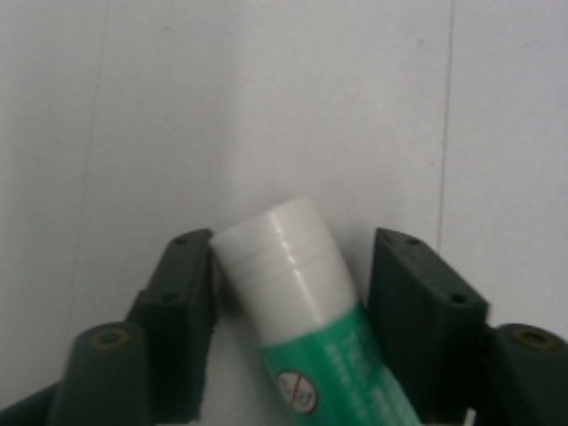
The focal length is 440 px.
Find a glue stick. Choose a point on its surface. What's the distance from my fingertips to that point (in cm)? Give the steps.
Where the fingertips would meet: pixel (288, 266), depth ~ 11.2 cm
Glue stick: pixel (277, 254), depth ~ 8.9 cm
Ahead = object depth - fingertip depth = 8.9 - 11.2 = -2.3 cm
Right of the fingertips ~ -0.4 cm
Down from the fingertips ~ -0.4 cm
Total distance = sqrt(ahead**2 + right**2 + down**2) = sqrt((-2.3)**2 + (-0.4)**2 + (-0.4)**2) = 2.4 cm
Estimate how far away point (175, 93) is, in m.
0.112
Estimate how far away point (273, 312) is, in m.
0.091
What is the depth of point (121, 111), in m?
0.111
